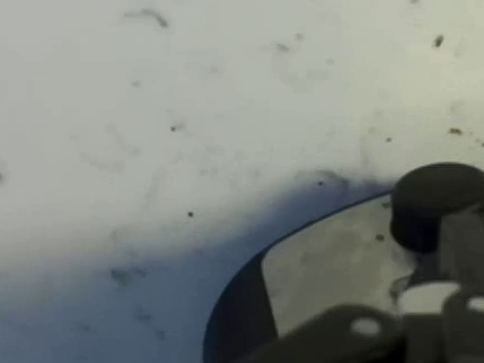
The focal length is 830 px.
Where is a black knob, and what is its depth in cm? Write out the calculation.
Pixel: (440, 189)
Edge pixels: (391, 229), (483, 173)
Span in the image = √((483 − 391)² + (229 − 173)²) = 108 px
Actual span ≈ 2.8 cm
Distance = focal length × actual span / span in the image = 830 × 2.8 / 108 = 21.5 cm
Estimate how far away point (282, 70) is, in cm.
23.0
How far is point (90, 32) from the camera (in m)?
0.215
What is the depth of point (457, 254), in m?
0.151
